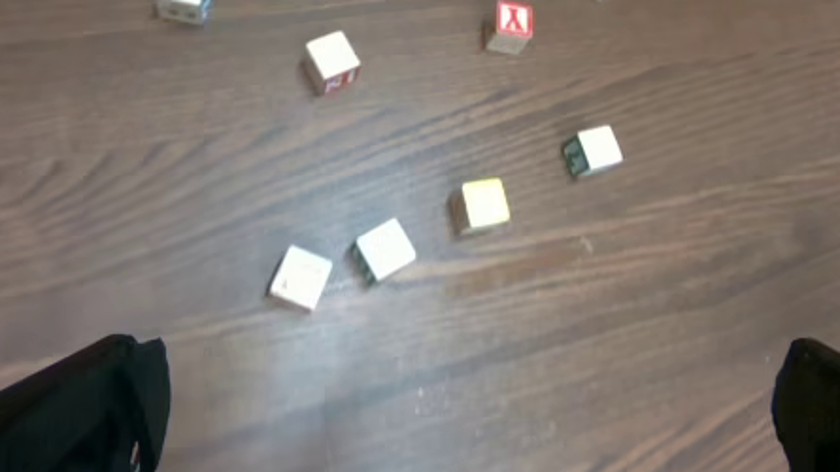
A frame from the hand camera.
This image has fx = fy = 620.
Q: lateral offset of the red-lettered cube seen at x=510, y=36 from the end effector's fingertips. Report lengths in centimeters. Answer in JSON. Use signs: + is right. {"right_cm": 5.0}
gripper pushed 30 centimetres where it points... still short of the red-lettered cube seen at x=510, y=36? Answer in JSON. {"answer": true}
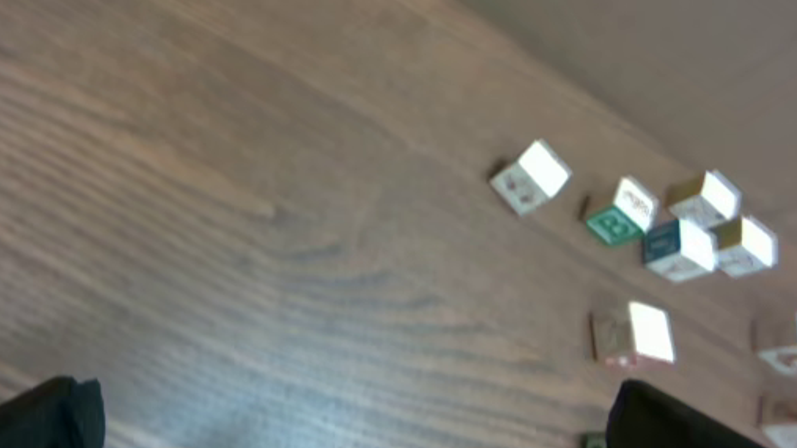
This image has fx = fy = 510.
Q: lateral offset of the green-marked cube seen at x=620, y=212 from the end effector's fingertips. Report lengths in centimeters. Answer in JSON. Use signs: + is right. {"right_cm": 18.8}
gripper pushed 10 centimetres where it points... still short of the green-marked cube seen at x=620, y=212? Answer in JSON. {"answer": true}
